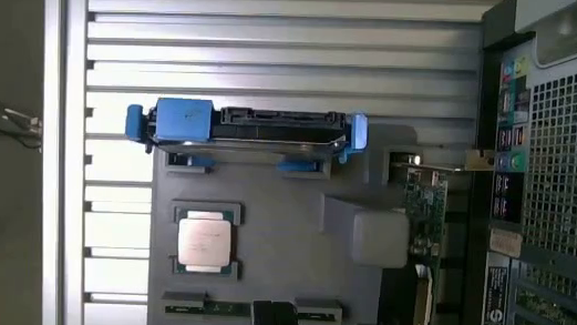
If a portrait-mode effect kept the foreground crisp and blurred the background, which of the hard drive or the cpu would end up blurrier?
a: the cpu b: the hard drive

a

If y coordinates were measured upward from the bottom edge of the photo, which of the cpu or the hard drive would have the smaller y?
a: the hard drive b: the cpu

b

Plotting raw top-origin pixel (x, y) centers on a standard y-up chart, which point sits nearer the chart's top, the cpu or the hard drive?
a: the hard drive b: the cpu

b

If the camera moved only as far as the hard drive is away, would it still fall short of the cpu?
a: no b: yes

b

